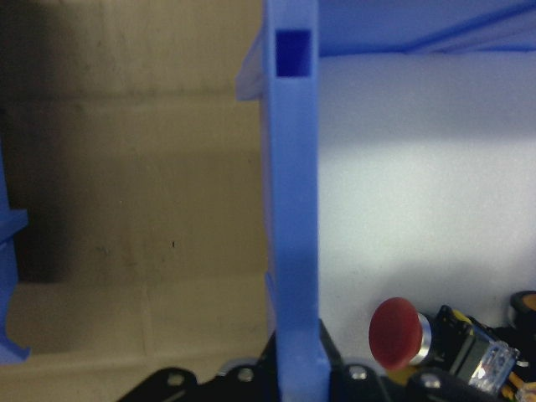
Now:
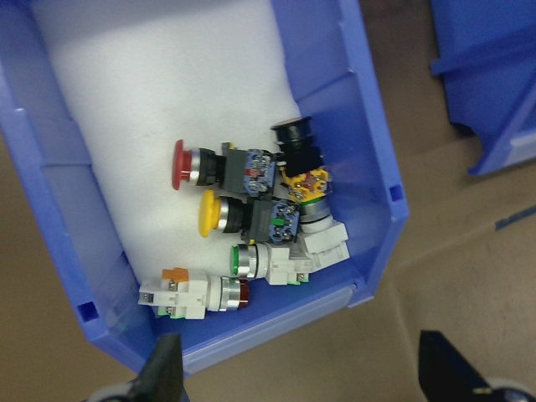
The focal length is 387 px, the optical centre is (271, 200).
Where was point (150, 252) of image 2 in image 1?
out of view
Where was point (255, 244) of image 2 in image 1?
out of view
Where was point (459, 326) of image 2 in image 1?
out of view
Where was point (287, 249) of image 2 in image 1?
out of view
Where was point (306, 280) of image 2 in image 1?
out of view
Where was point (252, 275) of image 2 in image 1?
out of view
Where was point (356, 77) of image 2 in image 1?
out of view
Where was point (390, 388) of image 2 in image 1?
out of view
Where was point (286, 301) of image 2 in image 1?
out of view
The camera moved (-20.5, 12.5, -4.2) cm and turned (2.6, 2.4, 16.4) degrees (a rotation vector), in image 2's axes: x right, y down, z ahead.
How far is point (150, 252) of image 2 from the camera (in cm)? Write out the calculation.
In image 1: out of view, so can't triangulate
Depth by eye: about 31.5 cm
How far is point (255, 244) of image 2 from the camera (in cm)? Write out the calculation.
In image 1: out of view, so can't triangulate
Depth by eye: about 31.2 cm
